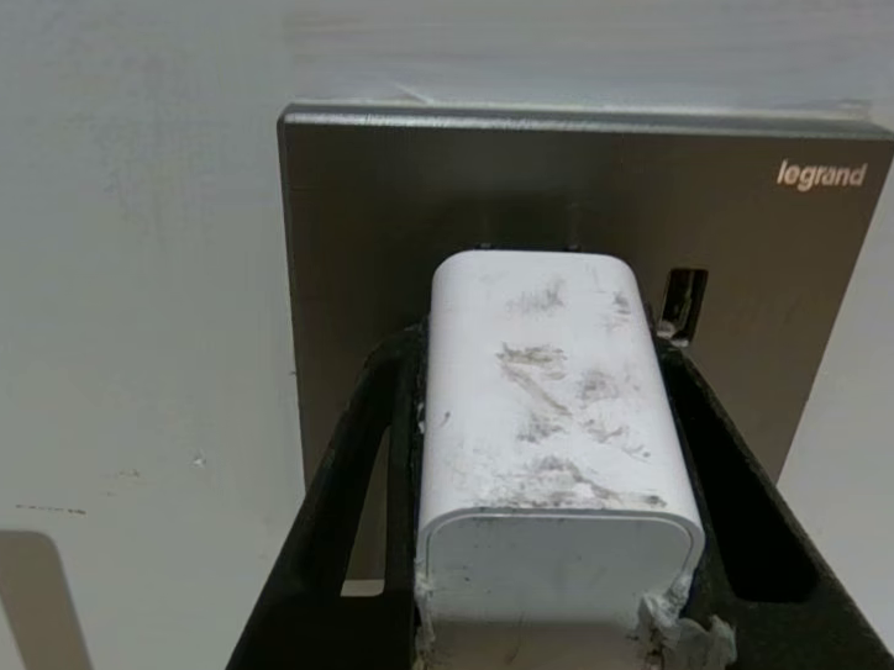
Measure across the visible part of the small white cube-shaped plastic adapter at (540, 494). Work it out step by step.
True size ≈ 2.9 cm
Edge pixels: (421, 488), (695, 503)
Size in the image = √((695 − 421)² + (503 − 488)²) = 274 px
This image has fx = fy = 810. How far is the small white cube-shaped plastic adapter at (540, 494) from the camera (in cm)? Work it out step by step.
Depth = focal length × true size / size in the image = 810 × 2.9 / 274 = 8.6 cm
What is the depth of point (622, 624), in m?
0.093
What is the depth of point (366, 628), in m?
0.077
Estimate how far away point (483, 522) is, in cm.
8.3
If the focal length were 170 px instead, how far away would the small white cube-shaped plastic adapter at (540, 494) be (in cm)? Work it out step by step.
Depth = focal length × true size / size in the image = 170 × 2.9 / 274 = 1.8 cm
